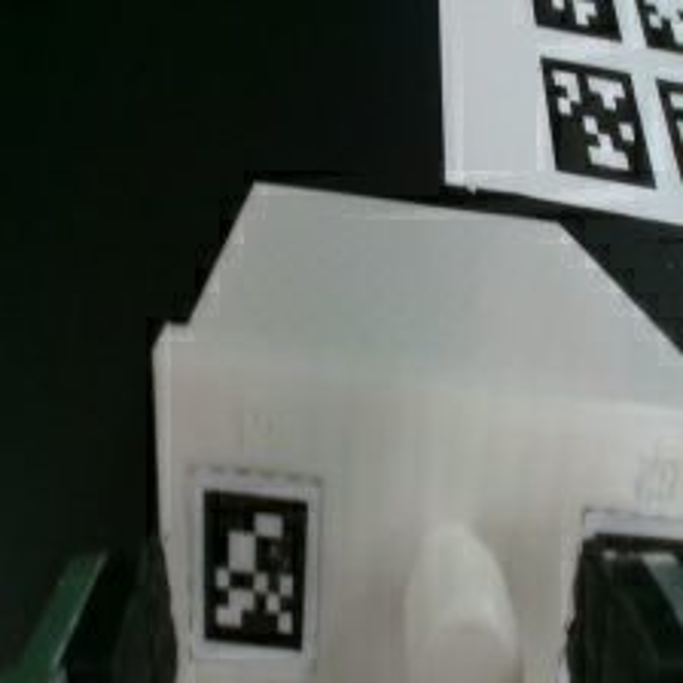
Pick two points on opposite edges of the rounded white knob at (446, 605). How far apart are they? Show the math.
Actual span ≈ 1.7 cm
Edges: (407, 605), (510, 605)
Span in the image = 510 − 407 = 103 px
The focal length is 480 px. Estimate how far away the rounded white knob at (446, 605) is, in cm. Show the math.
Distance = focal length × actual span / span in the image = 480 × 1.7 / 103 = 7.9 cm
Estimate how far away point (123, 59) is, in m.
0.231
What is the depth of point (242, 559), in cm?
9.2
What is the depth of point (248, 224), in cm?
13.0
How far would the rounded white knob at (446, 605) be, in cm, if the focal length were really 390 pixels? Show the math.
Distance = focal length × actual span / span in the image = 390 × 1.7 / 103 = 6.4 cm
